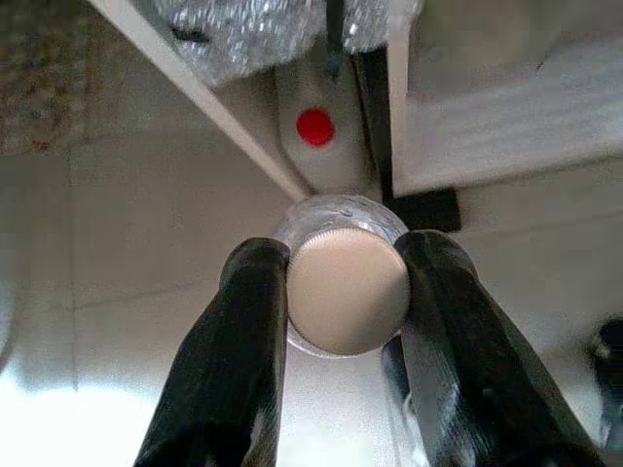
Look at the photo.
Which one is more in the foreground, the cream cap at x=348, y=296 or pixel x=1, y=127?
The nearer one is the cream cap at x=348, y=296.
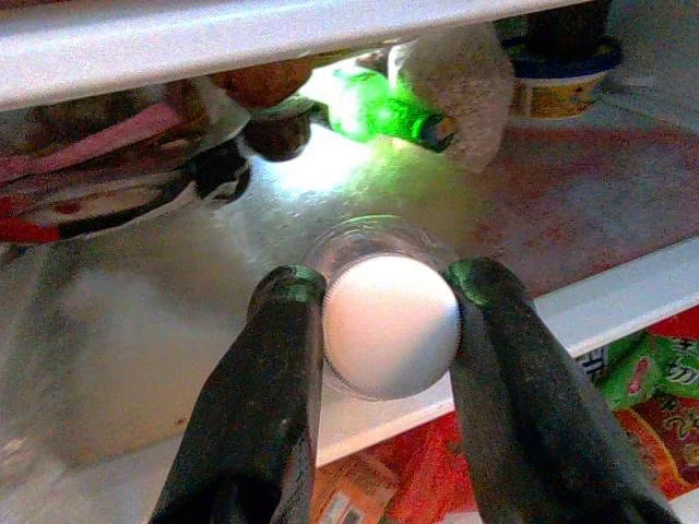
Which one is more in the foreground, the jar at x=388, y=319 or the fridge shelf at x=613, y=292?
The nearer one is the jar.
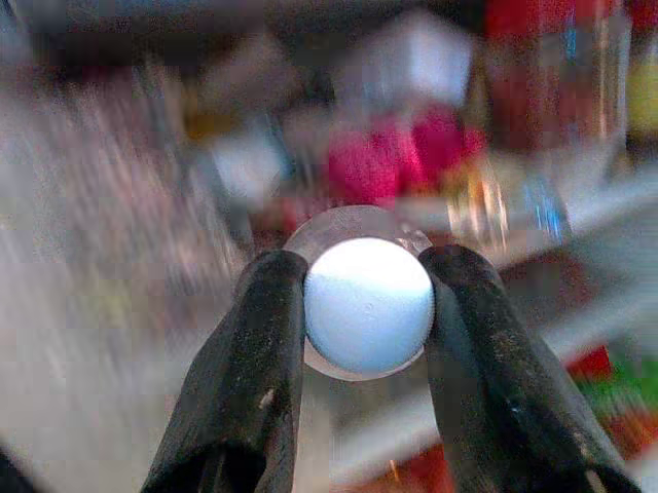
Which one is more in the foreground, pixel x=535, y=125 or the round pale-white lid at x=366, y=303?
The nearer one is the round pale-white lid at x=366, y=303.
